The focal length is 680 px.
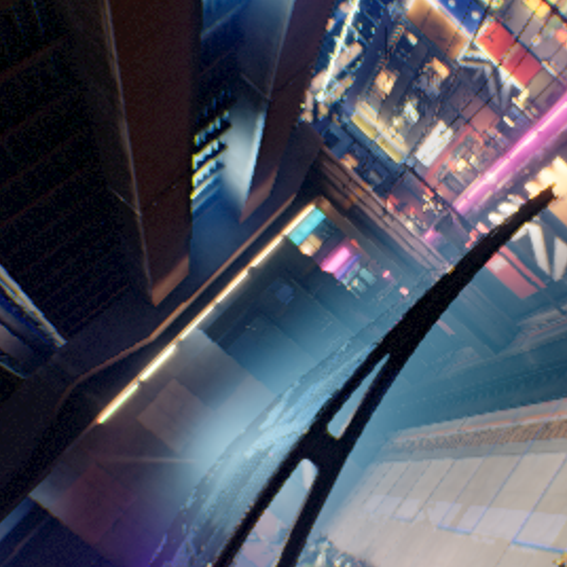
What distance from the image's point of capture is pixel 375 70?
52053 millimetres

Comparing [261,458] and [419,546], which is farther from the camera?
[419,546]

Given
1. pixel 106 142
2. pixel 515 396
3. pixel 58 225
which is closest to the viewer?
pixel 106 142

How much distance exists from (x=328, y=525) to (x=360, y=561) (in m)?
12.1

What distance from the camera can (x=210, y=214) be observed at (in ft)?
107

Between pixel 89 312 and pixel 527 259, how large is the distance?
19.5 meters

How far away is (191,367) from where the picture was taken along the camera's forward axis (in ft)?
134

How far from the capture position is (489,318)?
110 feet

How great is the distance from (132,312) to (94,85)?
1701cm

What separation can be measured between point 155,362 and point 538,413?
17652mm

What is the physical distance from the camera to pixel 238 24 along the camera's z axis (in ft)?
65.9

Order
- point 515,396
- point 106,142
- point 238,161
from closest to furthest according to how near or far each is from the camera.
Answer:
point 106,142
point 238,161
point 515,396

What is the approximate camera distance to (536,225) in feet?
89.6

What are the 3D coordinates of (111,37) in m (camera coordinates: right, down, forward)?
(-2.76, -4.12, 12.55)

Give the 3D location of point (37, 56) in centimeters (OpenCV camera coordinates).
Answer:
(-427, -406, 1368)

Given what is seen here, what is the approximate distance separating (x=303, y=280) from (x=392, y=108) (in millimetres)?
16519

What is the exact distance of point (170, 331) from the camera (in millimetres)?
32452

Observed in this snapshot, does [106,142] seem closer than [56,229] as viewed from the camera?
Yes

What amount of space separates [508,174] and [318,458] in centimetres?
2071

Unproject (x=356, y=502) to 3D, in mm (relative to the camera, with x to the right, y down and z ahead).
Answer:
(4087, 12044, 36354)

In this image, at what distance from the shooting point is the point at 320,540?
27.3 metres

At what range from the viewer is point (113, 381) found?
104 ft

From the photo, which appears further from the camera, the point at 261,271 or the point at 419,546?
the point at 261,271
